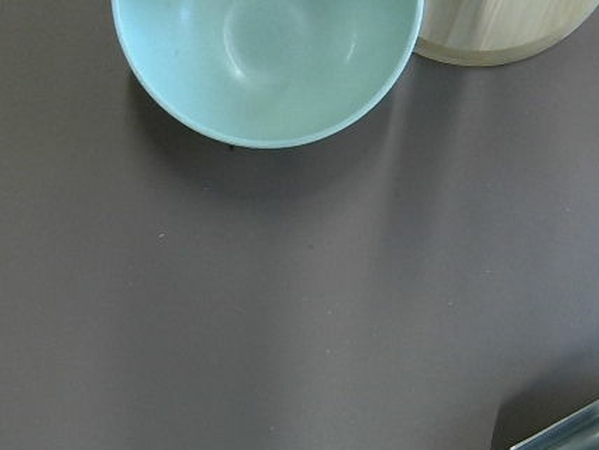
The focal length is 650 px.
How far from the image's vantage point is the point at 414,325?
1.090ft

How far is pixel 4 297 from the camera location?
0.34 m

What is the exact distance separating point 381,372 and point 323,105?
0.14 meters

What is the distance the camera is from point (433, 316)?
33.2cm

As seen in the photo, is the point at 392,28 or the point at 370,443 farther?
the point at 370,443

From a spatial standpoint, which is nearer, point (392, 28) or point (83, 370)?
point (392, 28)

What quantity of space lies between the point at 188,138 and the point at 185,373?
122 mm

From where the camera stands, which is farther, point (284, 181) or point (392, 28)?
point (284, 181)

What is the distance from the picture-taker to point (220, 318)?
33.8 cm

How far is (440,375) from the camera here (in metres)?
0.33

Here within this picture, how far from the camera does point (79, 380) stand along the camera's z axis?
0.34 meters

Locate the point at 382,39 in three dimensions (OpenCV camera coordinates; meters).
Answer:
(0.038, -0.085, 0.298)

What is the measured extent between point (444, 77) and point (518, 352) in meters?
0.15

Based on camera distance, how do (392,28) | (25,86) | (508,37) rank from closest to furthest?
(392,28)
(508,37)
(25,86)

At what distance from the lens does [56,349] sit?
342 mm

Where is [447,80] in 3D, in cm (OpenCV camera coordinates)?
(7.6, -7.4, 33.3)

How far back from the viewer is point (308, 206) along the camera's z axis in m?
0.34

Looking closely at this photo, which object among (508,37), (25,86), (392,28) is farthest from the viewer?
(25,86)

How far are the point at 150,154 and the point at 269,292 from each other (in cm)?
9.4

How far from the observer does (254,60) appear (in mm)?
329

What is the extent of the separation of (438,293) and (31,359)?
0.21m

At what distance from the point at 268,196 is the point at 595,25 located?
19.0 cm

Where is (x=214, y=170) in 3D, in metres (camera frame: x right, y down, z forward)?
(-0.044, -0.028, 0.339)
